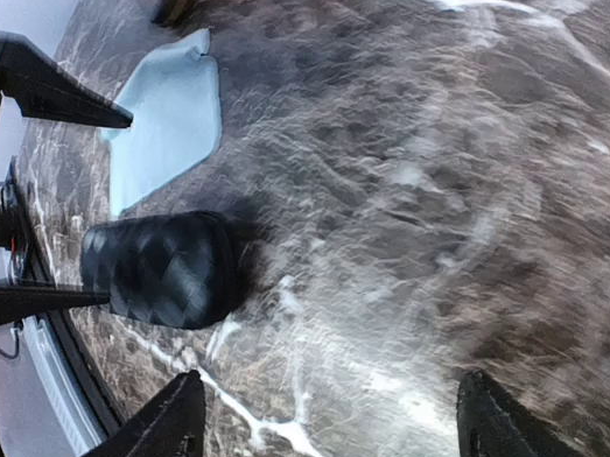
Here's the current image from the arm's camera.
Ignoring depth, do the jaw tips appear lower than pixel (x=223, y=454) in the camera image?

no

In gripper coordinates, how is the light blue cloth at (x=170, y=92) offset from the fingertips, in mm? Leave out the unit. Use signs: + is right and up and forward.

[-119, 36, 218]

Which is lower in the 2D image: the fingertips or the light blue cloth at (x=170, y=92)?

the fingertips

